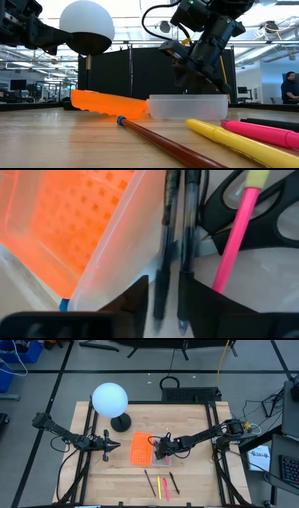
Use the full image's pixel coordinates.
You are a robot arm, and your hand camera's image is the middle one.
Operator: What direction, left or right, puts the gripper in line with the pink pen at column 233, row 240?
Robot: From what I can see, right.
